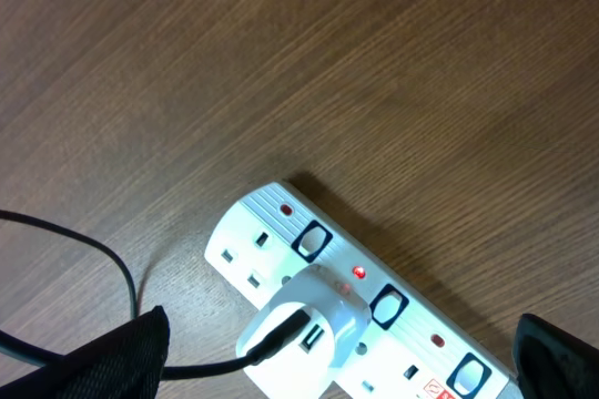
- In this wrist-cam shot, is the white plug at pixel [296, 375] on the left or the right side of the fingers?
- Left, that's it.
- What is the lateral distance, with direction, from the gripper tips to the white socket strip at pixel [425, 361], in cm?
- 4.3cm to the right to line up with the white socket strip at pixel [425, 361].
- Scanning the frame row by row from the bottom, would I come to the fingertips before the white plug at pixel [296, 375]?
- No.
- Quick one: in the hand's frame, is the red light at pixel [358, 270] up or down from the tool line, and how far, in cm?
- For the arm to point straight at the red light at pixel [358, 270], its up/down shift in the gripper frame is 4.7cm down.
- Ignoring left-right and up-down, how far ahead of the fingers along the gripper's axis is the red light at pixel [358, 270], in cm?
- 9.1cm in the pointing direction.
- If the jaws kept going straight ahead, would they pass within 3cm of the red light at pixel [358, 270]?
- no
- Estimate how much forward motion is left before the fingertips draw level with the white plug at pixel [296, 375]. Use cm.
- 4.5cm forward.
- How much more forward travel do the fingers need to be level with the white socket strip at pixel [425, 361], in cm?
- It's 6.3cm.
